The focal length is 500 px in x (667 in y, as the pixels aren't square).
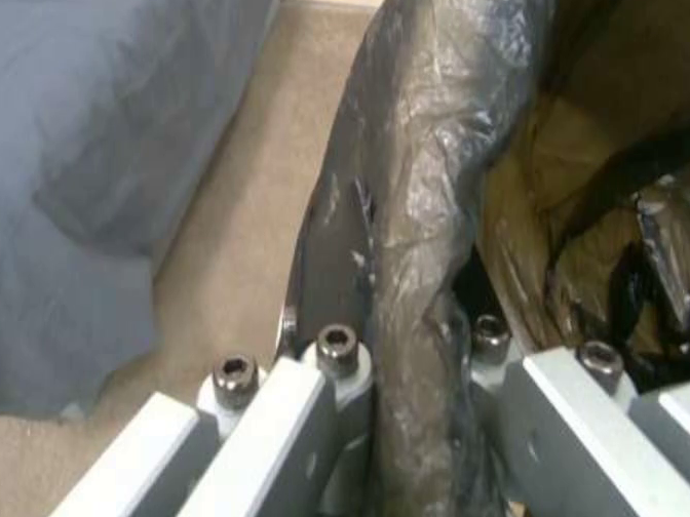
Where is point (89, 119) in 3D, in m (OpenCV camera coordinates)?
(-0.221, -0.090, 0.423)

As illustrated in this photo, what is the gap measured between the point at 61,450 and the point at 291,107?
526mm

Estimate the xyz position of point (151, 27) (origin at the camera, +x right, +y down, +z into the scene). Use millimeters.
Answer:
(-199, -179, 503)

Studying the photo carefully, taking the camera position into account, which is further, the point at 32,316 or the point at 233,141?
the point at 233,141

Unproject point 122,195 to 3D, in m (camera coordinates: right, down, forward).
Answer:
(-0.212, -0.045, 0.471)

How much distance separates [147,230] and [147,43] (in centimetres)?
14.4

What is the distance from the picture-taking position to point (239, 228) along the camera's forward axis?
722mm

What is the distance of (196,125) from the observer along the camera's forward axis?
60.1 cm

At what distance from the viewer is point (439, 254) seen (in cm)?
10.7

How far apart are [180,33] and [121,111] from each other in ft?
0.401

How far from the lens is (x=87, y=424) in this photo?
0.568 metres

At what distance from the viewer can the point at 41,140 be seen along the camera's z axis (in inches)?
15.27

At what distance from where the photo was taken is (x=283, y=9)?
104.4 cm

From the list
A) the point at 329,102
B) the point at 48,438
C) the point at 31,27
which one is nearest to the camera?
the point at 31,27

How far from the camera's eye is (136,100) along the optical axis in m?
0.477

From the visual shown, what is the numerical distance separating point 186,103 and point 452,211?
51.9cm

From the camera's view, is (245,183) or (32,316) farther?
(245,183)

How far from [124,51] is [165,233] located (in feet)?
0.537

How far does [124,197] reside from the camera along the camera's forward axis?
0.474 m

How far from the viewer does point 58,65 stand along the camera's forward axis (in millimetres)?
430

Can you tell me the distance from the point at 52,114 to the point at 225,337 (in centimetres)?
29.5

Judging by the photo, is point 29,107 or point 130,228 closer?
point 29,107

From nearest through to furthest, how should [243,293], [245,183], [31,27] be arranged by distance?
[31,27] → [243,293] → [245,183]
